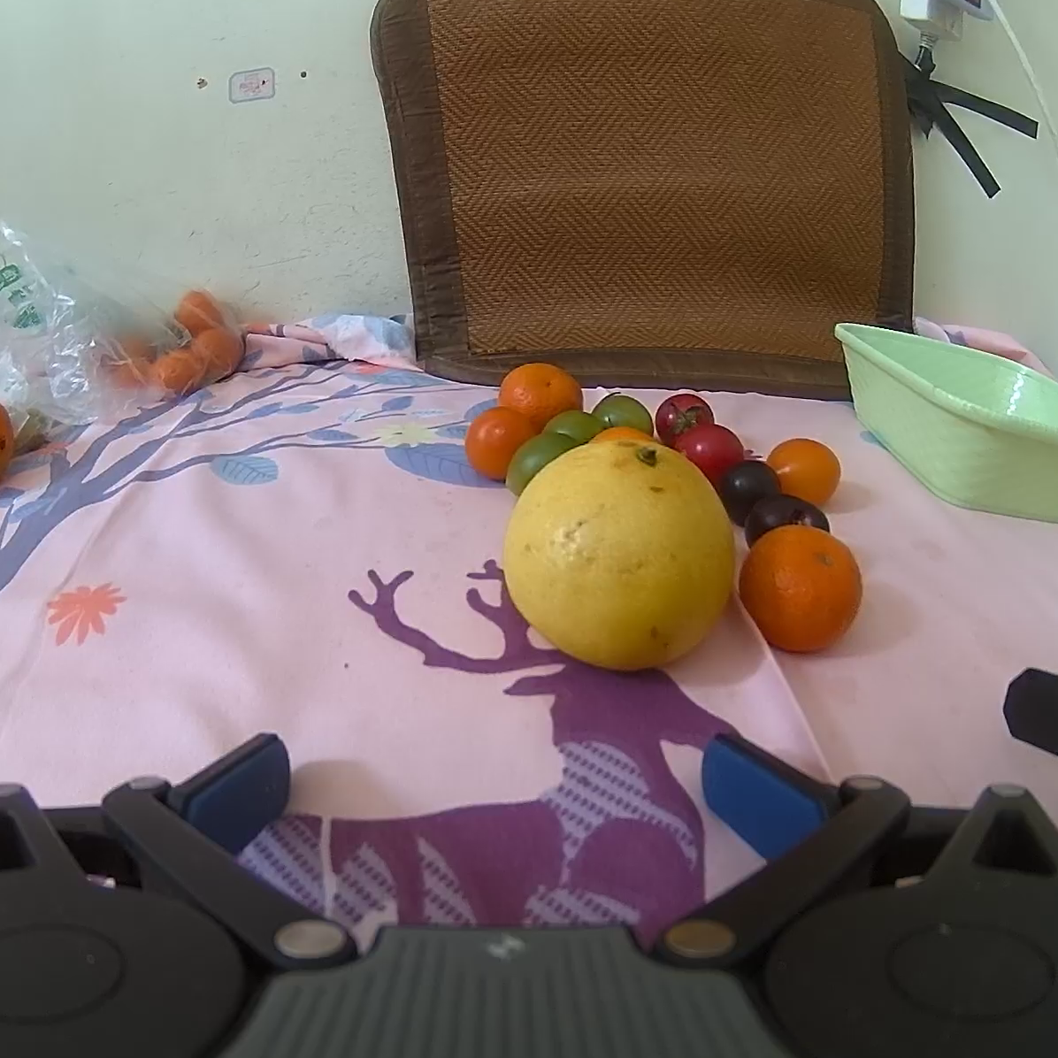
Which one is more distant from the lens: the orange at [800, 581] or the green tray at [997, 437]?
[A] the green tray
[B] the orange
[A]
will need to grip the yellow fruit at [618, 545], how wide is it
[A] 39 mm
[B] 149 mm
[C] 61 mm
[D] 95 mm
[C]
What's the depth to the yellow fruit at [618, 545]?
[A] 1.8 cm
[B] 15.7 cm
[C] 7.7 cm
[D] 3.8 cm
[B]
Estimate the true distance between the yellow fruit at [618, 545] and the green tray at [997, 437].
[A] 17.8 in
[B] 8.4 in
[B]
